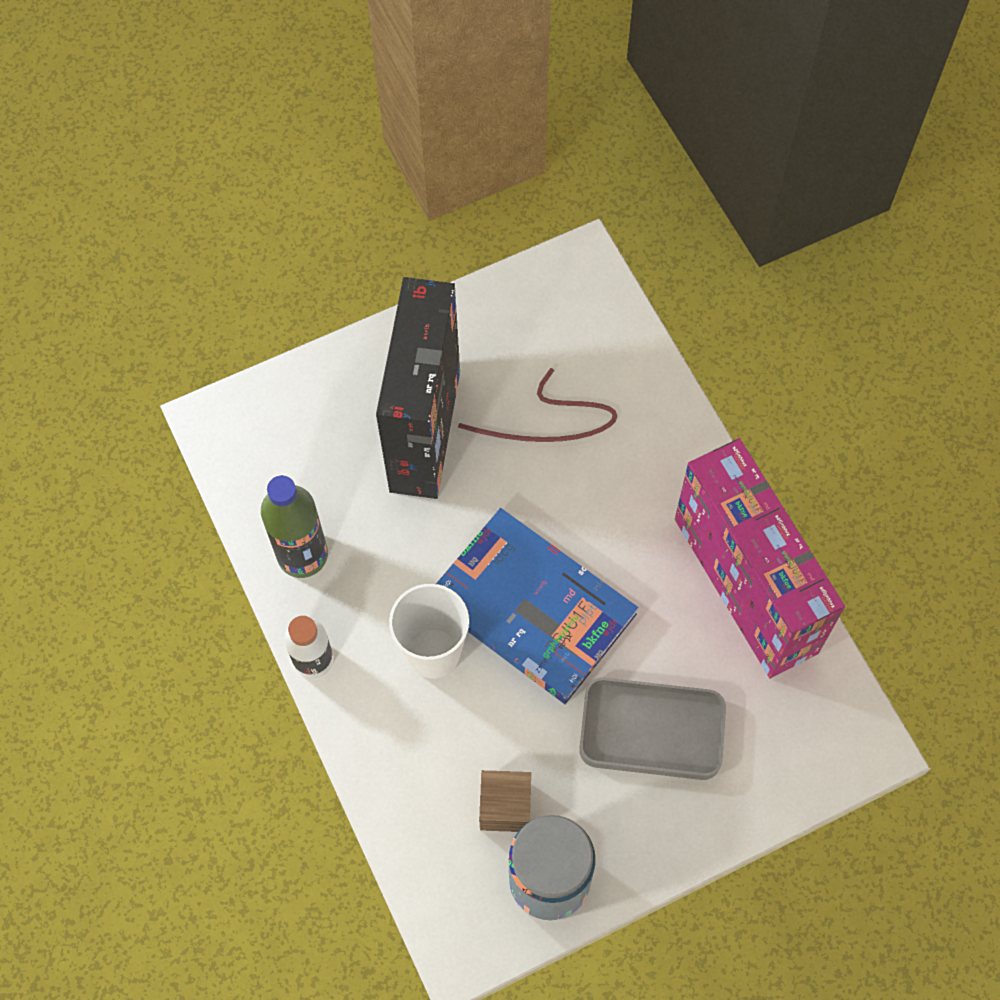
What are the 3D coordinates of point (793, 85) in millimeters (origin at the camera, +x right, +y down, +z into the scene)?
(467, -660, 2644)

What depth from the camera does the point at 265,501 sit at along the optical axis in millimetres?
1768

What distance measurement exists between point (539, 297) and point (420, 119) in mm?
933

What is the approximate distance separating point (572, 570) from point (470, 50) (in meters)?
1.21

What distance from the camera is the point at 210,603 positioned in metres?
2.86

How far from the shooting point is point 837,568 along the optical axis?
2874 mm

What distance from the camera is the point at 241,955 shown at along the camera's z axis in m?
2.63

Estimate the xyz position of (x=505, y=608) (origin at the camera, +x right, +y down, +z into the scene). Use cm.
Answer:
(0.6, 12.1, 185.2)

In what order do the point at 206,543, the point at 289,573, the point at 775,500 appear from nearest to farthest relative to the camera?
the point at 775,500, the point at 289,573, the point at 206,543

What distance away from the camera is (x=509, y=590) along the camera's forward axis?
1860 millimetres

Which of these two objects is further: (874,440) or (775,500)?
(874,440)

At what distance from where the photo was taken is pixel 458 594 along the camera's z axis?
1858 mm

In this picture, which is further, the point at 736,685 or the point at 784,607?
the point at 736,685

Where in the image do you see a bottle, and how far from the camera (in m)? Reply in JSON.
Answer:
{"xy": [308, 647], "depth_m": 1.769}

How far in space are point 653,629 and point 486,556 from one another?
8.07 inches

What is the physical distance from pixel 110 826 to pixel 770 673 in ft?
4.35

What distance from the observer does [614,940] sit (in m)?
2.63

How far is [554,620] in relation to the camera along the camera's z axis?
6.056 feet
